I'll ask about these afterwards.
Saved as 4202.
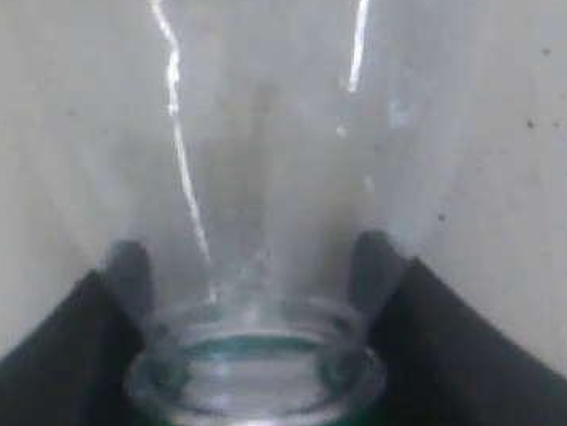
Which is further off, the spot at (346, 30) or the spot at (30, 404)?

the spot at (346, 30)

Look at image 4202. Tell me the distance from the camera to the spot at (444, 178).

13.2cm

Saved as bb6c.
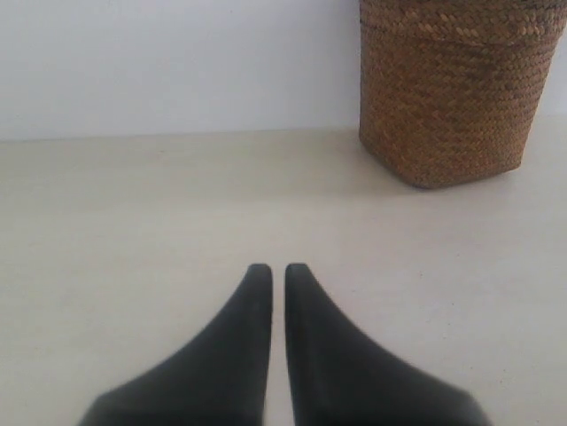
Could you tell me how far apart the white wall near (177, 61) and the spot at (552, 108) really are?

60.5cm

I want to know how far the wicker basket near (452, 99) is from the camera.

46.7cm

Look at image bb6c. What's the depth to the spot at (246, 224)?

46.8cm

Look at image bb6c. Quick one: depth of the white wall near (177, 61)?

61.4cm

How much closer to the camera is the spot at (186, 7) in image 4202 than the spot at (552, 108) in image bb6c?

59.7cm

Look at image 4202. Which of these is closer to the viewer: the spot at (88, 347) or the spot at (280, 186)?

the spot at (88, 347)

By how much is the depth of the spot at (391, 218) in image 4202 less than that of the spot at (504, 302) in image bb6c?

23.7cm

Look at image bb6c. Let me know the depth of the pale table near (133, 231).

45.7cm

